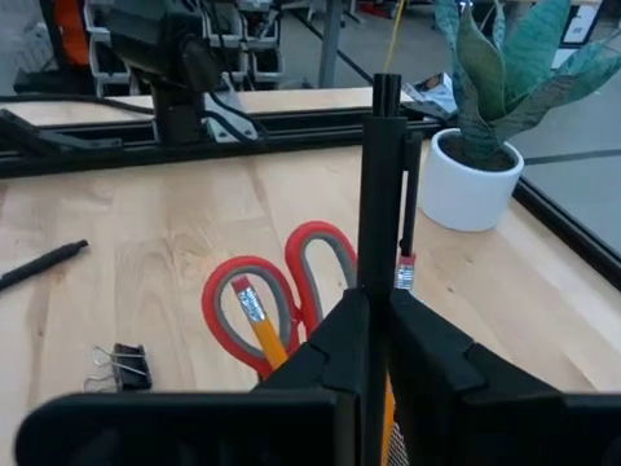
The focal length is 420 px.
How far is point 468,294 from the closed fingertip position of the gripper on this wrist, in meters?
0.295

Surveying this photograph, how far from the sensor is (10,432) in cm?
25.6

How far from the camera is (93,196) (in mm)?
433

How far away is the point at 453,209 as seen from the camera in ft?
1.404

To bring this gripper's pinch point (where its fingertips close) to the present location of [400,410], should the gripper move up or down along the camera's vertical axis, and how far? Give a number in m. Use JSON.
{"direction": "down", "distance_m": 0.018}

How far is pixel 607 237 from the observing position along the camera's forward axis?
1.847 m

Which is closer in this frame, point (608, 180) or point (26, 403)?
point (26, 403)

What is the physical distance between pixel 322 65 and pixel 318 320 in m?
2.571

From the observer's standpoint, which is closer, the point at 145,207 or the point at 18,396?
the point at 18,396

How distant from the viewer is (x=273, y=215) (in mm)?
435

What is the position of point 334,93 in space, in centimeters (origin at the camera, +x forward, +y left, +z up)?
(67.4, -3.9, 22.4)

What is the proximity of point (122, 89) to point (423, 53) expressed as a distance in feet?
8.296

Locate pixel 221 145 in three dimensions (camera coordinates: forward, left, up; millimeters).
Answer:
(497, 103, 102)

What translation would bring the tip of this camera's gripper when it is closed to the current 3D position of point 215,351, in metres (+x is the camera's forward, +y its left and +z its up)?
(0.199, 0.085, -0.067)

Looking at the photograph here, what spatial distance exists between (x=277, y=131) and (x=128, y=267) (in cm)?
25.7

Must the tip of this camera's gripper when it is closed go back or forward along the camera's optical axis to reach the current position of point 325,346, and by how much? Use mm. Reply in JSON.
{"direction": "back", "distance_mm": 36}

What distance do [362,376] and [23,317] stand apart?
1.097 ft

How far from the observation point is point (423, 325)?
0.079 meters

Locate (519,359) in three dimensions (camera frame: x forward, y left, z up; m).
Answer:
(0.322, -0.166, -0.100)

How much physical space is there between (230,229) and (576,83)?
0.338 metres

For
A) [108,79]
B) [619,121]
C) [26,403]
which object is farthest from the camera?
[619,121]

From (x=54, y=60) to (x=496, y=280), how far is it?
252.7cm

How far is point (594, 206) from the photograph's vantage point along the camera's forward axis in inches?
80.19

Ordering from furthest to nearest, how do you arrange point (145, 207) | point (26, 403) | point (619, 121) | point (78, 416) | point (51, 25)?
point (619, 121)
point (51, 25)
point (145, 207)
point (26, 403)
point (78, 416)

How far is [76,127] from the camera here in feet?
1.624

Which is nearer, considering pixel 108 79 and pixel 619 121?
pixel 108 79

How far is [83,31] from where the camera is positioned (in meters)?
2.039
